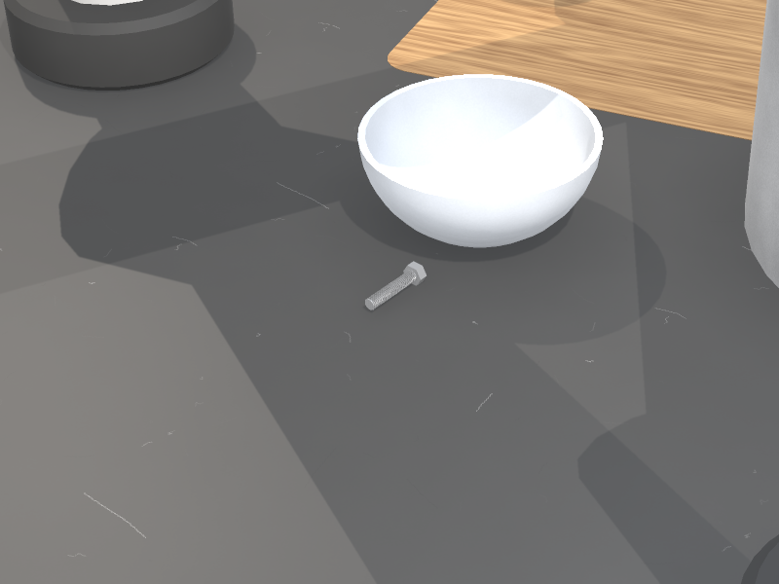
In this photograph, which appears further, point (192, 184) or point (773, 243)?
point (192, 184)

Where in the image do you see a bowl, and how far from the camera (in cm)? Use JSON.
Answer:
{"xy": [479, 157], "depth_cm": 66.8}

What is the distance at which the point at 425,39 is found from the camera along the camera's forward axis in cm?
77.4

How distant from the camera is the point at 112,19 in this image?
0.721m

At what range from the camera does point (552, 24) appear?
2.573ft

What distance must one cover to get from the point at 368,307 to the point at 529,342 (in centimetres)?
6.3

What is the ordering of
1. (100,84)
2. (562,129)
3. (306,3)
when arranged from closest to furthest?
(562,129)
(100,84)
(306,3)

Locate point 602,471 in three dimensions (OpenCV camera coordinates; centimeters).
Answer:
(7.1, 6.0, 52.3)

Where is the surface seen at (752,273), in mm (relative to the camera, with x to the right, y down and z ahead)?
(142, -7, 612)

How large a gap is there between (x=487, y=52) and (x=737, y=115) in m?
0.127

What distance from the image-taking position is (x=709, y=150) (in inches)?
27.01

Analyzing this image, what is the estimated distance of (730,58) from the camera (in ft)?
2.468

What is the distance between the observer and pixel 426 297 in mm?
603

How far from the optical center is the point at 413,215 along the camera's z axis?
60.3 cm

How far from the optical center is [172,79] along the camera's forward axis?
0.743 meters

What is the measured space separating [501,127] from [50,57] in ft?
0.722

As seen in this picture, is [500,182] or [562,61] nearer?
[500,182]

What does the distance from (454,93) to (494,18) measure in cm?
14.0
